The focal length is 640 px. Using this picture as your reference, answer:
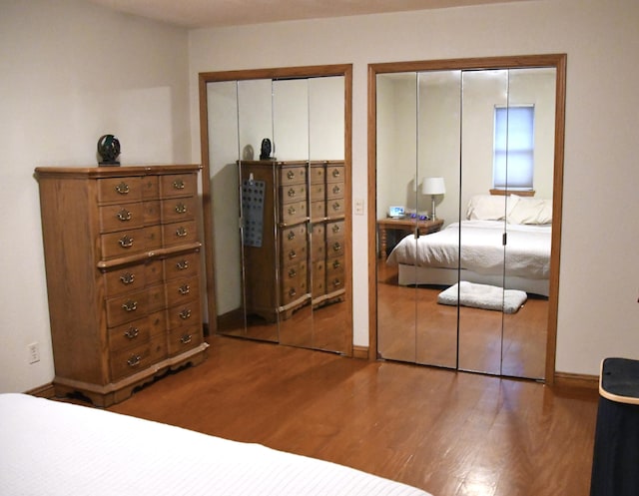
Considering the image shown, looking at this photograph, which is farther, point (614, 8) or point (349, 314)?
point (349, 314)

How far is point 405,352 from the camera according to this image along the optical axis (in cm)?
456

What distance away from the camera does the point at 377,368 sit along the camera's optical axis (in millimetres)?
4453

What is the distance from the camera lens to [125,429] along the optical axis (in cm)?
209

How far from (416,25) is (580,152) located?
1.34 meters

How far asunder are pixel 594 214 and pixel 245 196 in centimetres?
251

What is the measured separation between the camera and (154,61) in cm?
464

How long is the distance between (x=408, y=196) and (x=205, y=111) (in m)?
1.77

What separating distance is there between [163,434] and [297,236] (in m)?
2.89

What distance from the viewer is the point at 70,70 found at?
392cm

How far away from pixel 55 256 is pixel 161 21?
6.40 feet

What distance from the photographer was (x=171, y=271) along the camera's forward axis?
422 centimetres

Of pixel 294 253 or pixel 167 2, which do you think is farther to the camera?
pixel 294 253

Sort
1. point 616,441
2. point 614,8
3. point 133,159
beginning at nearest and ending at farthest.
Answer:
point 616,441
point 614,8
point 133,159

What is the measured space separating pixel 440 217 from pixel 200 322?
1843 mm

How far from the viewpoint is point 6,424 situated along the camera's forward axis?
83.4 inches

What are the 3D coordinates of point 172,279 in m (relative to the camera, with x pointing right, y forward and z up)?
(-0.98, 4.24, -0.21)

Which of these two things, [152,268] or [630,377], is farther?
[152,268]

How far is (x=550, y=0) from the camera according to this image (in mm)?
3877

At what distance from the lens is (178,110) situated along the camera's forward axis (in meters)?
4.93

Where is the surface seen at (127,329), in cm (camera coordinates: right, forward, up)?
(-117, 389, -50)

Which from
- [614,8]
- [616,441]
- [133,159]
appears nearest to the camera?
[616,441]

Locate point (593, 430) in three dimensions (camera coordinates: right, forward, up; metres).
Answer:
(1.48, 3.45, -0.99)
